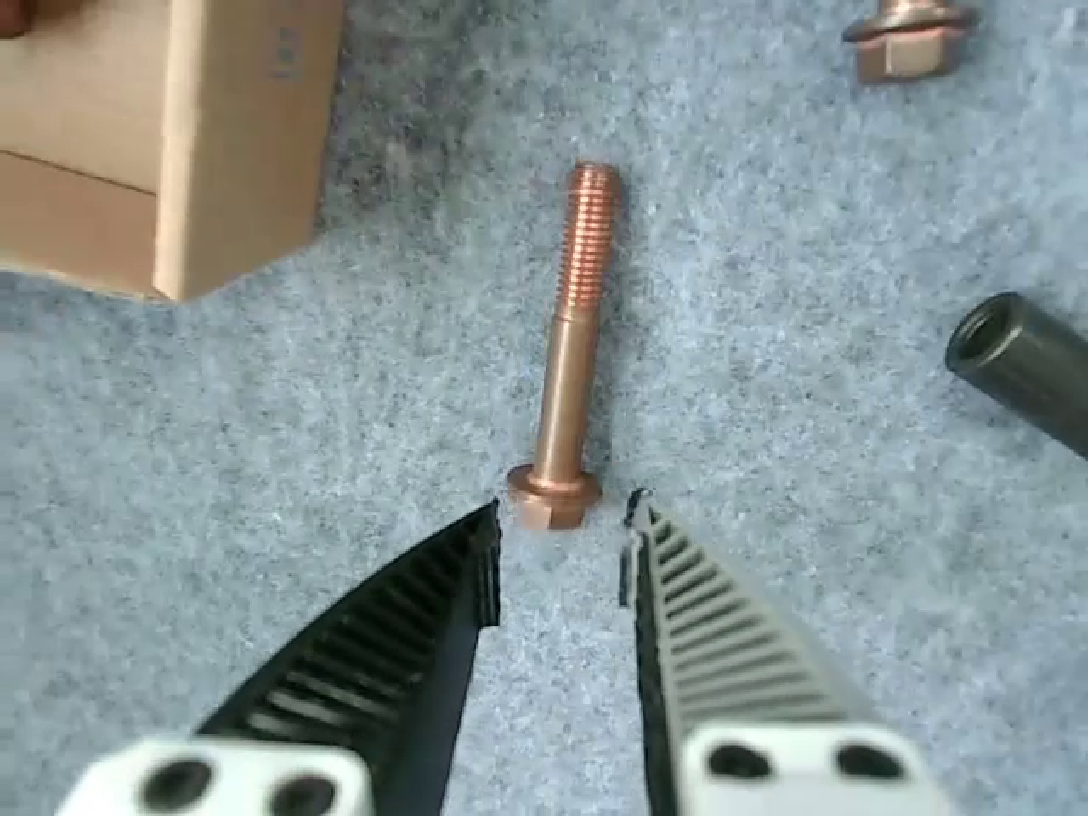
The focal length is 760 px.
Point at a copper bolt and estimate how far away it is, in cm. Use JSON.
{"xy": [553, 492], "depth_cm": 16.3}
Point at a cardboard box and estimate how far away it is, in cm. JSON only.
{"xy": [201, 165], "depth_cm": 10.8}
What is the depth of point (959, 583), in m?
0.172
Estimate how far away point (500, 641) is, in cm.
19.5
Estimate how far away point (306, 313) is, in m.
0.167
